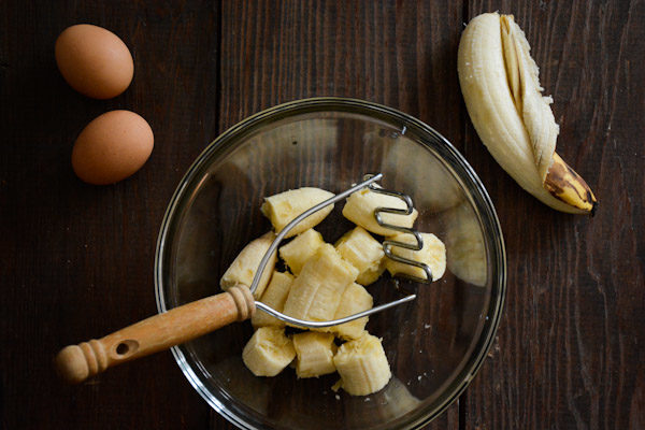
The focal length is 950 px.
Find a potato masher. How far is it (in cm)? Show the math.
Position in the image: (223, 305)
Endpoints: (61, 373), (410, 228)
Size in pixels = sqrt((410 - 61)^2 + (373 - 228)^2) = 378 px
Physical size: about 21.1 cm
Depth = focal length * physical size / size in pixels = 950 * 21.1 / 378 = 53.0 cm
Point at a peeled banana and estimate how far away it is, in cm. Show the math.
Position in the image: (516, 112)
Endpoints: (473, 19), (563, 211)
Size in pixels = sqrt((563 - 473)^2 + (211 - 19)^2) = 212 px
Physical size: about 14.4 cm
Depth = focal length * physical size / size in pixels = 950 * 14.4 / 212 = 64.5 cm
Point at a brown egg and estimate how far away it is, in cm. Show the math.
Position in the image: (112, 147)
Endpoints: (74, 171), (147, 124)
Size in pixels = sqrt((147 - 74)^2 + (171 - 124)^2) = 87 px
Physical size: about 5.8 cm
Depth = focal length * physical size / size in pixels = 950 * 5.8 / 87 = 63.3 cm
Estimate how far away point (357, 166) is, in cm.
64.1
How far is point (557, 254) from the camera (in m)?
0.666
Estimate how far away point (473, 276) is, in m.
0.628
